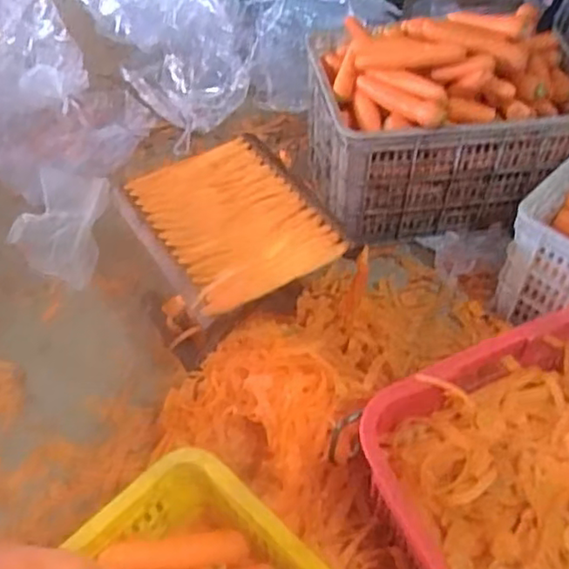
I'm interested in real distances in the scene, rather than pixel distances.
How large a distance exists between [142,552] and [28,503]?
407mm

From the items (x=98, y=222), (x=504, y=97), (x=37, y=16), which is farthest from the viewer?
(x=37, y=16)

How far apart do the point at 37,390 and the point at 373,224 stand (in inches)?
28.36

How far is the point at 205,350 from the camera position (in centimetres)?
109.5

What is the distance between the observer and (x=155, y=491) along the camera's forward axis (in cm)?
72.0

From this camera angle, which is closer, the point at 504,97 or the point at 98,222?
the point at 504,97

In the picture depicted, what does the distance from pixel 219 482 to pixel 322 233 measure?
408 mm

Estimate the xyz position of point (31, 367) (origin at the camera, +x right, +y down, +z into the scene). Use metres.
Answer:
(-0.458, 0.150, 1.185)

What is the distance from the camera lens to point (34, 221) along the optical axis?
1.395 metres

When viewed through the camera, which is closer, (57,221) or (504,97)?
(504,97)

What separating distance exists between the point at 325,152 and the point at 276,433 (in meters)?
0.729

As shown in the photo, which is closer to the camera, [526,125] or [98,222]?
[526,125]

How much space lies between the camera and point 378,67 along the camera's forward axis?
1.189 meters

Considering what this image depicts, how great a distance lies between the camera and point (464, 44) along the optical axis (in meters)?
1.173

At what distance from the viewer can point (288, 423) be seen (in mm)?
900

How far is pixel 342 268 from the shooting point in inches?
51.68

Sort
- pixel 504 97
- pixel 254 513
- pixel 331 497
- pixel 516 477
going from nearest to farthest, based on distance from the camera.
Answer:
pixel 254 513, pixel 516 477, pixel 331 497, pixel 504 97

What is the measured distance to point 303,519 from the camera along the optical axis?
875mm

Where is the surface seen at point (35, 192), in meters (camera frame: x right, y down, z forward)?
(-0.532, -0.198, 1.393)

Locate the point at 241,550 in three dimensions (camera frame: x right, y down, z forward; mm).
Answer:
(-48, 300, 733)

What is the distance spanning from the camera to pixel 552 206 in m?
1.174

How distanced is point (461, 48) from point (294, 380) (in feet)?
2.290

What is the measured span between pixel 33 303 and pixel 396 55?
2.780ft
